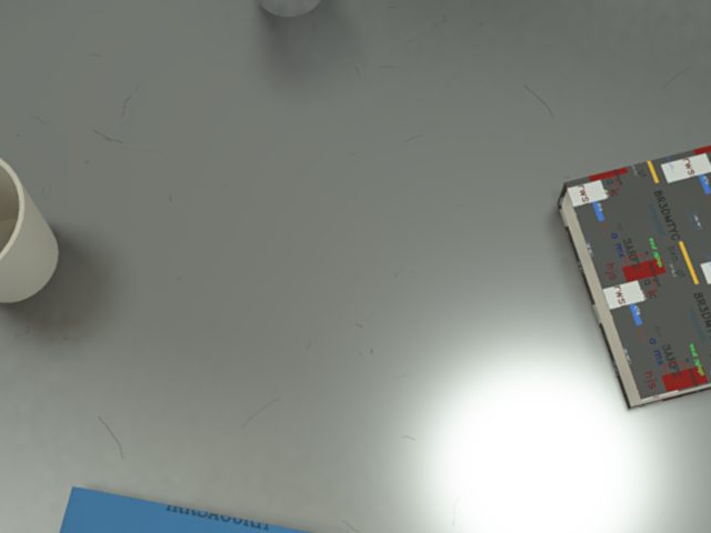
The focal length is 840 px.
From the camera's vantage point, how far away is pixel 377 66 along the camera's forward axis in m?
0.593

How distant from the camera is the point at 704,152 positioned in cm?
51.4

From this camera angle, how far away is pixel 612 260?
49.7 centimetres

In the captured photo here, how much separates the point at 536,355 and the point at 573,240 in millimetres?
80

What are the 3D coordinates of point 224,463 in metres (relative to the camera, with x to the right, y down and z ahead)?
(-0.079, 0.120, 0.514)

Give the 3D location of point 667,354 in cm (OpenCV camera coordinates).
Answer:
(17.8, 5.0, 47.6)

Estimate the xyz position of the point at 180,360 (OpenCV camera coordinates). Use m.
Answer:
(-0.111, 0.060, 0.537)

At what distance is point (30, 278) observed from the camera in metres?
0.536

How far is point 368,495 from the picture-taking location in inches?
19.69

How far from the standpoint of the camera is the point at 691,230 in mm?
499

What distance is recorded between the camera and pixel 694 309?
483 mm

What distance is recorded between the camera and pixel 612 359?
51.2 cm

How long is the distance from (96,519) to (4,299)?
0.509 feet

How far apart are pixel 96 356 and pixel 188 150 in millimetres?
153

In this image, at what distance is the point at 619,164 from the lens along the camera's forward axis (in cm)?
55.3

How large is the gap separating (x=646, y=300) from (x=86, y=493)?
349mm
